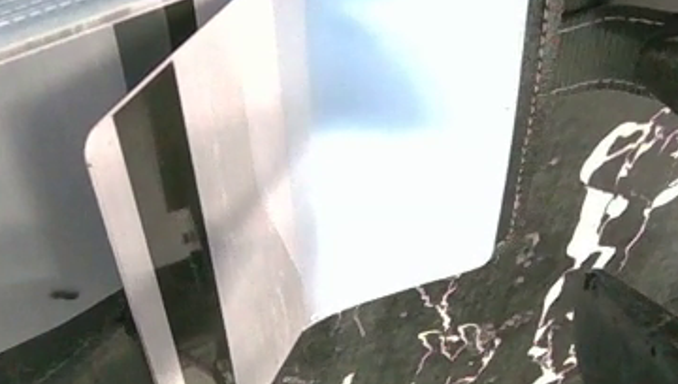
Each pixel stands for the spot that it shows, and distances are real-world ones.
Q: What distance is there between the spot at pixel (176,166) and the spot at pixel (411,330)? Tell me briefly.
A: Around 119 millimetres, point to point.
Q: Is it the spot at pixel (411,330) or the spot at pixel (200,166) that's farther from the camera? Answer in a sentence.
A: The spot at pixel (411,330) is farther.
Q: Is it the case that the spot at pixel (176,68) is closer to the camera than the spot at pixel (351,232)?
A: Yes.
